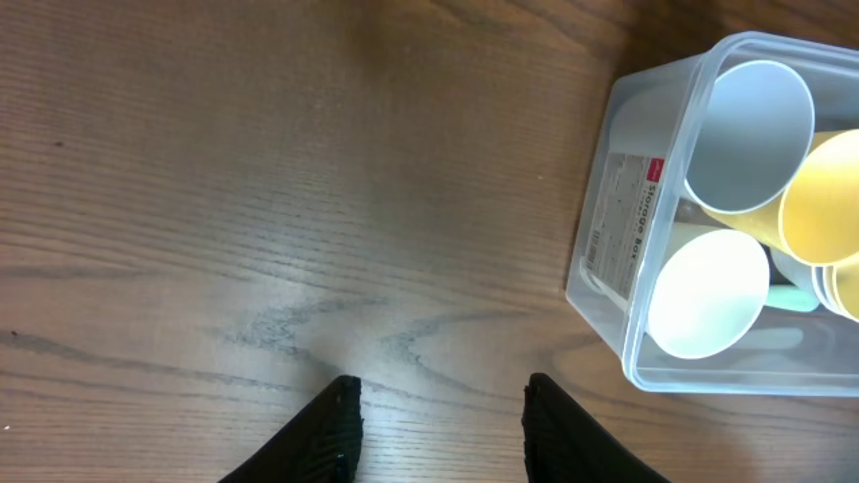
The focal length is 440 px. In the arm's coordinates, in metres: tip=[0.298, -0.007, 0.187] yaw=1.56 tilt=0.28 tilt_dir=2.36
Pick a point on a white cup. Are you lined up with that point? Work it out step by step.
White cup: at (753, 142)
Going straight down, the gripper lands at: (372, 218)
Gap right in the image ≈ 0.211 m
Gap up in the image ≈ 0.051 m
Image right, in the arm's axes = (cos(yaw), sin(yaw)) = (cos(1.56), sin(1.56)) = (0.011, 1.000)
Image up, in the arm's axes = (-sin(yaw), cos(yaw)) = (-1.000, 0.011)
Move = gap right * image right + gap up * image up = 0.211 * (0.011, 1.000) + 0.051 * (-1.000, 0.011) = (-0.049, 0.212) m
Target = tip + move = (0.298, -0.007) + (-0.049, 0.212) = (0.249, 0.205) m
Length of the move = sqrt((-0.049)^2 + 0.212^2) = 0.218 m
Lined up (within 0.02 m)? 0.218 >= 0.02, so no
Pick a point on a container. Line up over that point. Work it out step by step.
Container: at (792, 357)
Going straight down, the gripper lands at: (372, 218)
Gap right in the image ≈ 0.370 m
Gap up in the image ≈ -0.139 m
Image right, in the arm's axes = (cos(yaw), sin(yaw)) = (cos(1.56), sin(1.56)) = (0.011, 1.000)
Image up, in the arm's axes = (-sin(yaw), cos(yaw)) = (-1.000, 0.011)
Move = gap right * image right + gap up * image up = 0.370 * (0.011, 1.000) + (-0.139) * (-1.000, 0.011) = (0.143, 0.368) m
Target = tip + move = (0.298, -0.007) + (0.143, 0.368) = (0.441, 0.361) m
Length of the move = sqrt(0.143^2 + 0.368^2) = 0.395 m
Lined up to begin with (within 0.02 m)? 0.395 >= 0.02, so no
